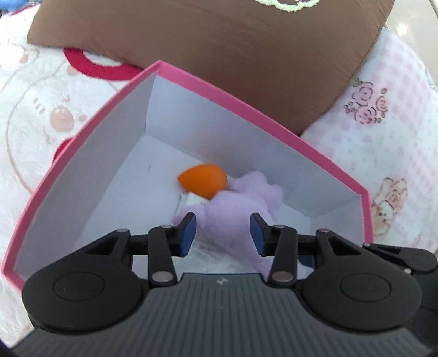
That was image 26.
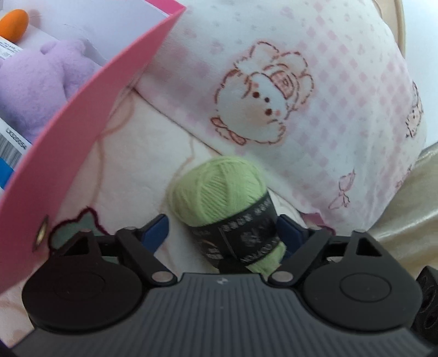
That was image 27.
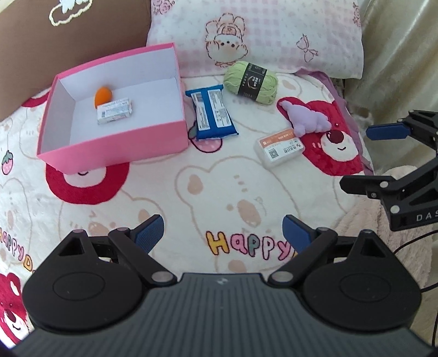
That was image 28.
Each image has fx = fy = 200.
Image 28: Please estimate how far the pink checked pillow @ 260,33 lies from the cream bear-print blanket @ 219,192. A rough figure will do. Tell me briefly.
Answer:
About 38 centimeters.
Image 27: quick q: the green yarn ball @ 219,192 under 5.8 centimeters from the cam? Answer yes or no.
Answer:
no
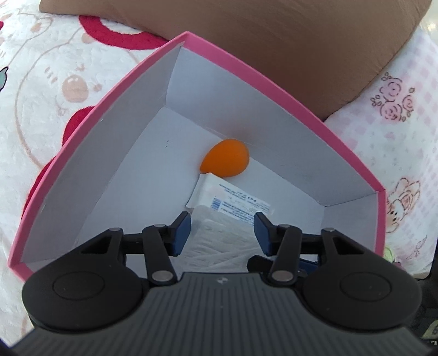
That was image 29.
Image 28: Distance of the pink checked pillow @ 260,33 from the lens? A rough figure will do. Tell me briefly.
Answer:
That's 40 centimeters.
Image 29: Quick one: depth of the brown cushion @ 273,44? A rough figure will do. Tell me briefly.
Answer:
The camera is 22 centimeters from the brown cushion @ 273,44.
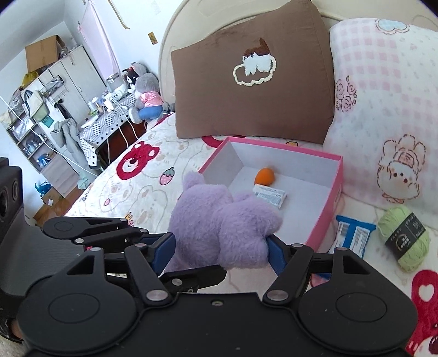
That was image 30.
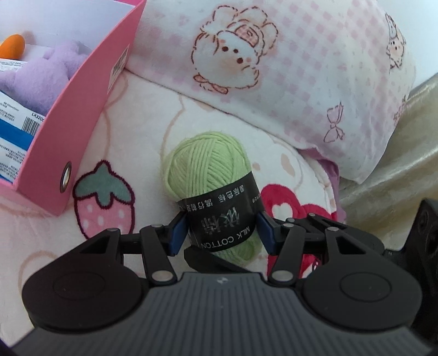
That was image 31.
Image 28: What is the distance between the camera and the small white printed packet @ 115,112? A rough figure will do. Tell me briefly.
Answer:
Roughly 38 centimeters from the viewpoint.
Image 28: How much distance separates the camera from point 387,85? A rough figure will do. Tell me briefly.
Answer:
54 centimeters or so.
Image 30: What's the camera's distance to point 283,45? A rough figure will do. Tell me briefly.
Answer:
About 35 centimeters from the camera.
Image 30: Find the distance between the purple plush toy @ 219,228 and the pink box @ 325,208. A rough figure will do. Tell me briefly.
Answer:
approx 22 centimeters
